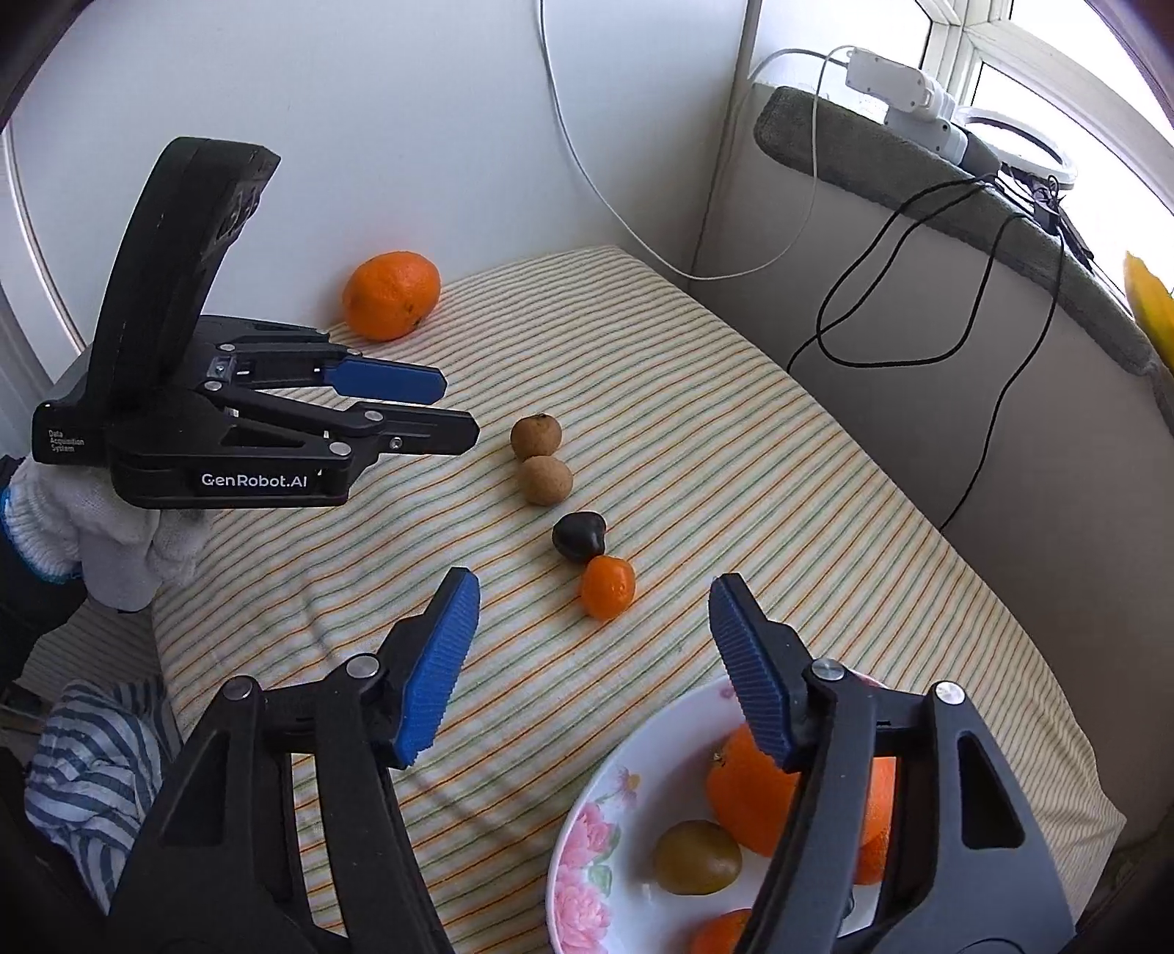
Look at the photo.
Can you estimate how wide the dark fruit near 580,531 actually is?
Answer: 2.4 cm
Depth to the plate, please.
Answer: 13.3 cm
Judging from the image, how far is the dark fruit near 580,531 from the plate near 637,783?
Answer: 11.1 cm
Depth to the dark fruit near 580,531, please.
Answer: 20.2 cm
